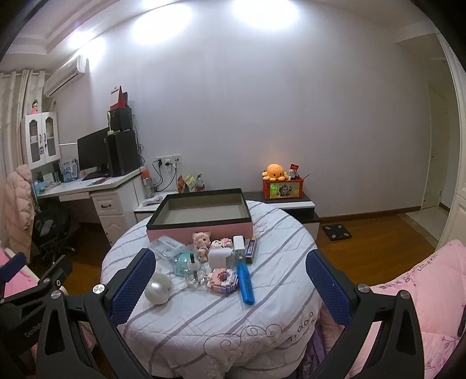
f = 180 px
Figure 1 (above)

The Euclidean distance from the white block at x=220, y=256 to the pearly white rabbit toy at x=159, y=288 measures 0.136 meters.
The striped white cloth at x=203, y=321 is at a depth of 0.241 meters.
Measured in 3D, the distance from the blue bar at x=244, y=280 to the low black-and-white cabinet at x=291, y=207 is 1.099 meters.
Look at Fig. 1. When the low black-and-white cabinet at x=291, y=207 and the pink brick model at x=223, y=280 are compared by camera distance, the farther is the low black-and-white cabinet.
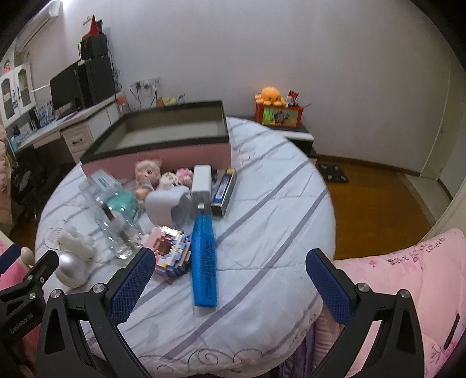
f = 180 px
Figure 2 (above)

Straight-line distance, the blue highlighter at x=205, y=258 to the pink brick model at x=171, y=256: 0.032 meters.
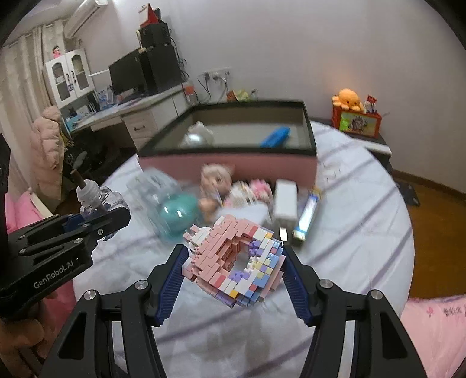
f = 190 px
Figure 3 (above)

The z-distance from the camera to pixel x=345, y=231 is 0.176 meters.
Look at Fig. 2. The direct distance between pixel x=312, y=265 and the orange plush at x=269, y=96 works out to 1.215 meters.
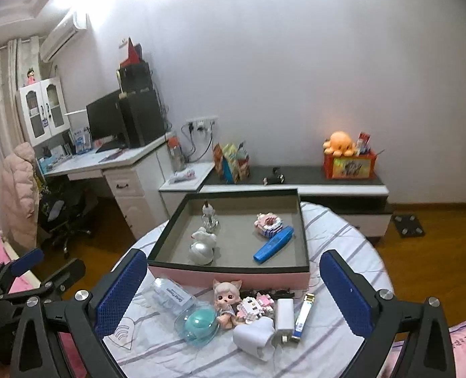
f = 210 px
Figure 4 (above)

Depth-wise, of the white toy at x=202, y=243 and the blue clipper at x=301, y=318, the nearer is the blue clipper.
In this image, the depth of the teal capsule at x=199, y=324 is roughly 0.249 meters.
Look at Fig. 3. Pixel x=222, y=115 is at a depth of 0.437 meters.
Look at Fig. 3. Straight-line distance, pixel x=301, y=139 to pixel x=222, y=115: 0.208 meters.
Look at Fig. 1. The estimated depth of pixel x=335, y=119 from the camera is 1.368 meters.
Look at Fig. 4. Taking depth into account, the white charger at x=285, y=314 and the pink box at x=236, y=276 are 0.100 meters apart.
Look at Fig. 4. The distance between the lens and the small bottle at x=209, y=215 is 0.458 meters.
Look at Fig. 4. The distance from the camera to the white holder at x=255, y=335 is 0.206 meters.
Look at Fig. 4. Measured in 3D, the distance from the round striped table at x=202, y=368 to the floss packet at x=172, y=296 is 0.127 meters.
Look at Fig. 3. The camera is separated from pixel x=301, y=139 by 0.333 meters.
